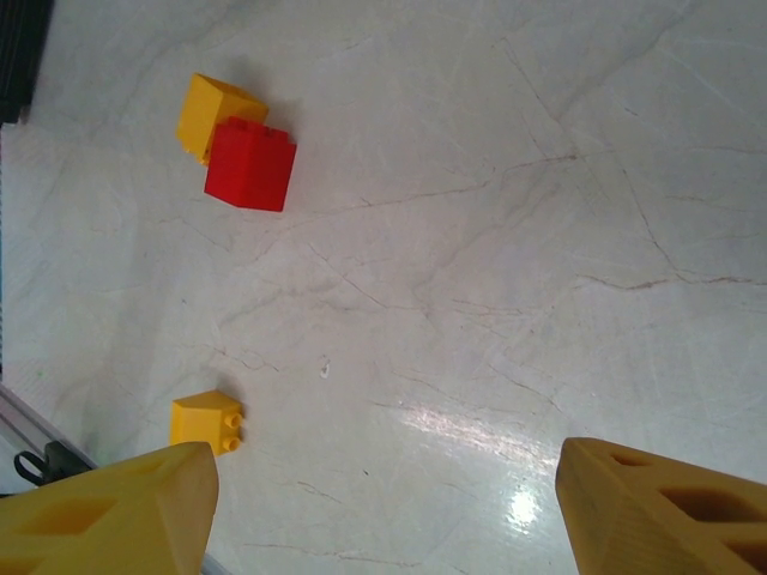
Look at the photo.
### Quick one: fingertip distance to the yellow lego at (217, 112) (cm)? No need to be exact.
Approximately 22 centimetres.

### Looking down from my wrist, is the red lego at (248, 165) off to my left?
yes

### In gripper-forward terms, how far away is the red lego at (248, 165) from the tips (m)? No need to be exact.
Approx. 0.17 metres.

